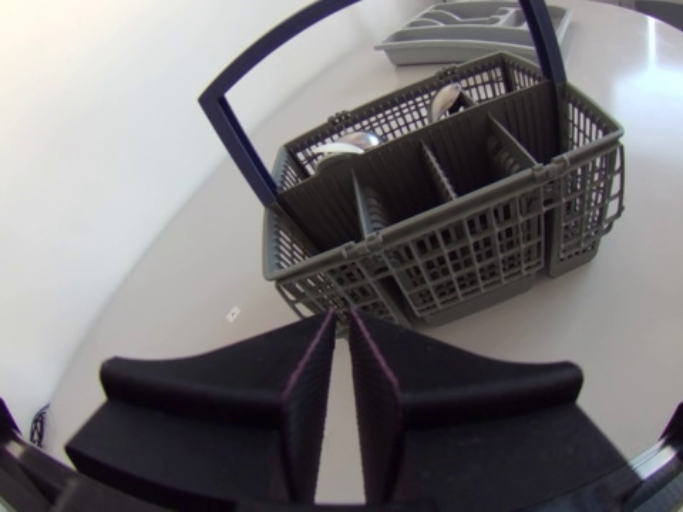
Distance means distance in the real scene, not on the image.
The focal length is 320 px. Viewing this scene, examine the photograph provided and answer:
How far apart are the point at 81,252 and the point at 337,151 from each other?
1.965 feet

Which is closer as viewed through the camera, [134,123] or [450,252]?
[450,252]

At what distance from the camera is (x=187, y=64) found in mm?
535

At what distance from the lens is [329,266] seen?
16.8 cm

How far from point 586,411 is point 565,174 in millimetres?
149

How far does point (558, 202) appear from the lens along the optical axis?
0.153 m

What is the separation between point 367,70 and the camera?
0.621 m

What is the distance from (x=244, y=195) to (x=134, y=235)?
28.1 cm

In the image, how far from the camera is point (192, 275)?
44.3 centimetres

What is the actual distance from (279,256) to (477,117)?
15.6 centimetres

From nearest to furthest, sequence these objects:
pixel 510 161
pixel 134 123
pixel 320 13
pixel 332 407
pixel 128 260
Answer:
pixel 320 13 → pixel 510 161 → pixel 332 407 → pixel 134 123 → pixel 128 260

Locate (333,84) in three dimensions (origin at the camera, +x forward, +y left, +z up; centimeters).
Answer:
(65.1, 1.8, 38.3)

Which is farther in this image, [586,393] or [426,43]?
[426,43]

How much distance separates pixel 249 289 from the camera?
0.363 metres

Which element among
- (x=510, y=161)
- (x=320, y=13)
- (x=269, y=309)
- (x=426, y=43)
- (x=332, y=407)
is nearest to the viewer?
(x=320, y=13)

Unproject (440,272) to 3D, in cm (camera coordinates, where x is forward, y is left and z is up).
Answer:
(18.8, -5.9, -1.0)

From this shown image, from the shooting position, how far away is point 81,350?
0.503 metres

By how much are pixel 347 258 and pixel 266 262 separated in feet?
0.165

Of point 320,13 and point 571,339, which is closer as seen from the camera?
point 320,13

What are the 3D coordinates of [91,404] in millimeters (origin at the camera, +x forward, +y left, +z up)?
(380, 418, -262)

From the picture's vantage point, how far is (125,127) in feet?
1.621

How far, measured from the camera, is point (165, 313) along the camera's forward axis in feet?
1.372

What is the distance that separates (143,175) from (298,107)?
36.9 centimetres
